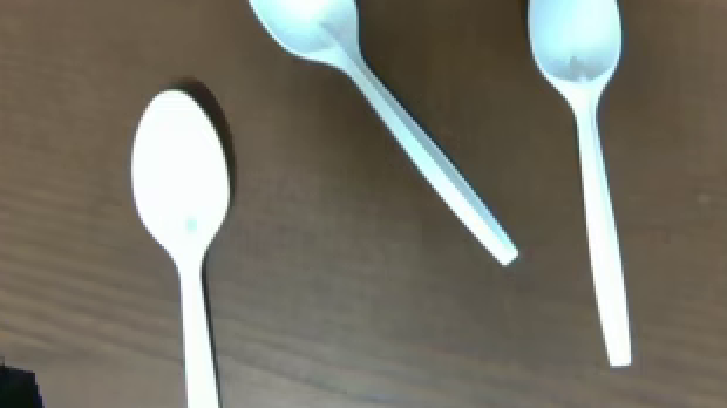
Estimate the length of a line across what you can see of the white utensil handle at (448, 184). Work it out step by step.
Actual size ≈ 10.1 cm
Edges: (353, 64), (509, 260)
Apparent size = √((509 - 353)² + (260 - 64)²) = 251 px
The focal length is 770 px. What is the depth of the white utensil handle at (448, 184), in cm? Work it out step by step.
Distance from the camera = focal length × actual size / apparent size = 770 × 10.1 / 251 = 31.0 cm
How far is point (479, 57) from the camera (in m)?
0.32
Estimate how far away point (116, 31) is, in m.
0.32
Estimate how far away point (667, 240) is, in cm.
30.4
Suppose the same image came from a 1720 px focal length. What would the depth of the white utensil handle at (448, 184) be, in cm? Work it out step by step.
Distance from the camera = focal length × actual size / apparent size = 1720 × 10.1 / 251 = 69.2 cm
